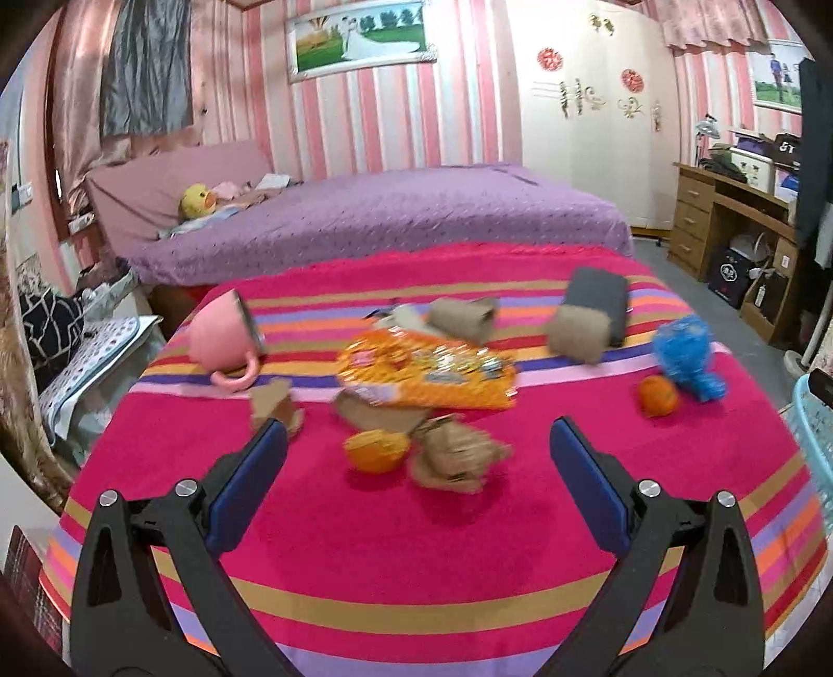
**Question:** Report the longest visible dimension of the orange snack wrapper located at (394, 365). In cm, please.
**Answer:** 14.6

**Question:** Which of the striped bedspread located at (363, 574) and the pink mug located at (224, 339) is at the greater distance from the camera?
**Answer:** pink mug

